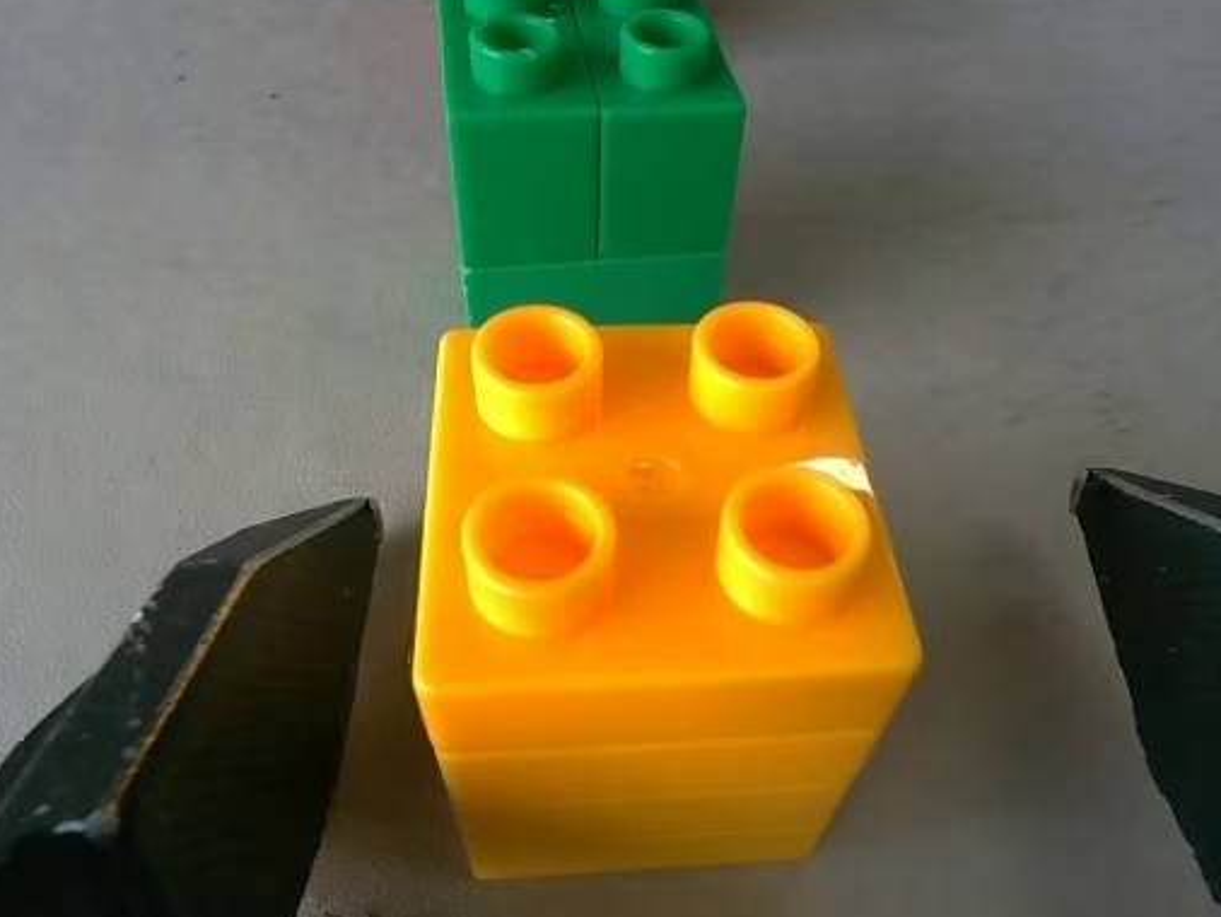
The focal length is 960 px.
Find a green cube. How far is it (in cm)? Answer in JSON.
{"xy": [522, 109], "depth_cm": 10.1}
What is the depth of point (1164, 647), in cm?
8.2
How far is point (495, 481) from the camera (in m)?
0.076
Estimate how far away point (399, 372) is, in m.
0.122
